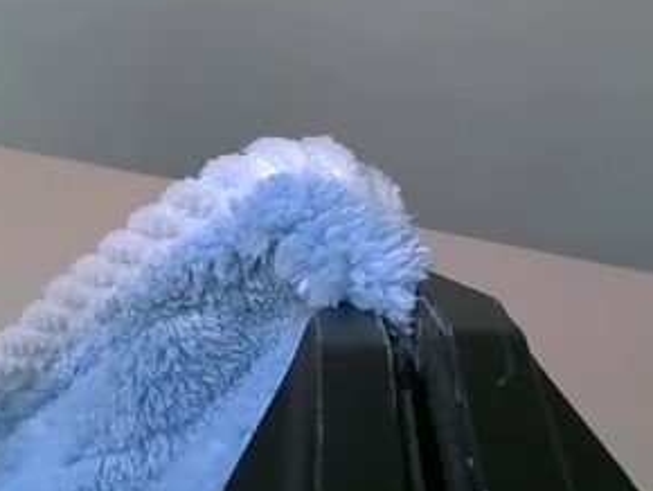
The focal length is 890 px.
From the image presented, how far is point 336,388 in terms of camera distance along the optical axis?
7.5 centimetres

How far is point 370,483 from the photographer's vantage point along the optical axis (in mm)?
66

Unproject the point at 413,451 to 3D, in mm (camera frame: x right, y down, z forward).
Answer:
(7, 17, 74)

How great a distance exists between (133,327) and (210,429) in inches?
0.61

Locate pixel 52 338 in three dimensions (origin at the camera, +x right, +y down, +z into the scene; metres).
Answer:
(-0.035, 0.012, 0.113)

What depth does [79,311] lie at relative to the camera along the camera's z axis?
0.361 feet

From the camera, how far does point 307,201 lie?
0.317 ft

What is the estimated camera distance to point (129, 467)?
4.21 inches

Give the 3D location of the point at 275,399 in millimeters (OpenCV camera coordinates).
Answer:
(-5, 13, 78)

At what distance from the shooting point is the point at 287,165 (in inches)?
3.92

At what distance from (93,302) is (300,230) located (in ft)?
0.099

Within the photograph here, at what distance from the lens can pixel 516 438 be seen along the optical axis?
0.224ft

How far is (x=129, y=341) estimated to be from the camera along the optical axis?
0.353 ft

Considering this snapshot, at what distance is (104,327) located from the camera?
108 millimetres
